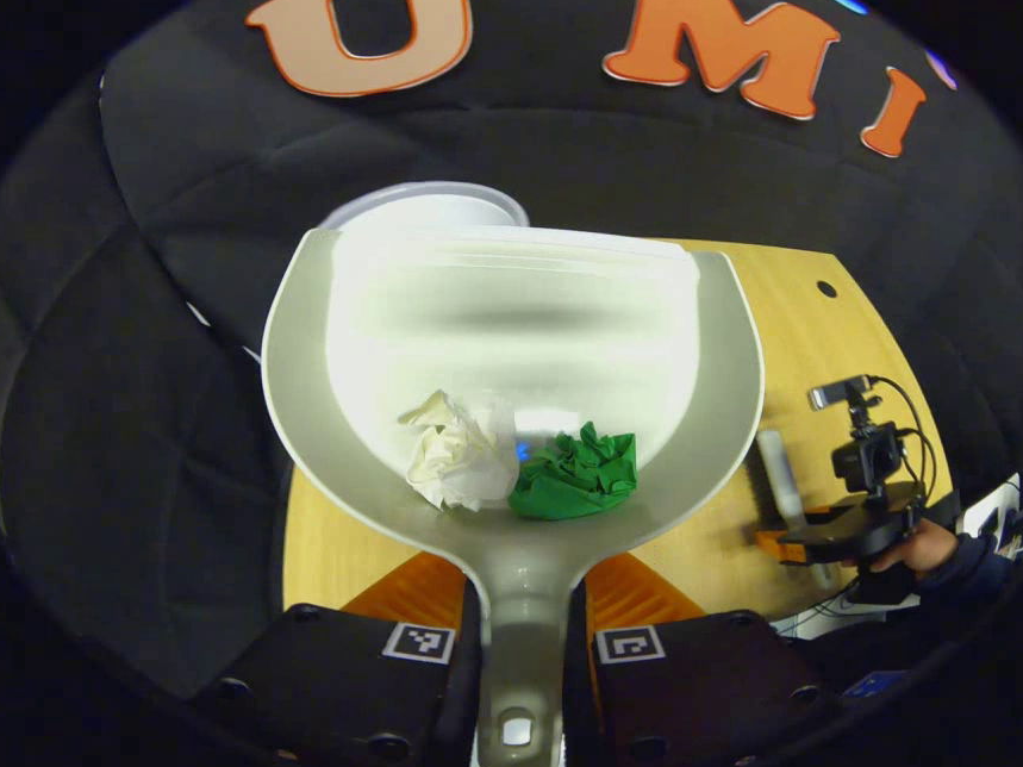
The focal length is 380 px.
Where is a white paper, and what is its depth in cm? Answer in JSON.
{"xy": [465, 467], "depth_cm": 14.2}
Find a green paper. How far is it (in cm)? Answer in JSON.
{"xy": [575, 481], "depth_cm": 14.2}
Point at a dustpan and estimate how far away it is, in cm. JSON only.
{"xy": [575, 324], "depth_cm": 16.3}
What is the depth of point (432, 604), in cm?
8.2
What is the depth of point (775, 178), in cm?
49.5
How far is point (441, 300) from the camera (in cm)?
15.9
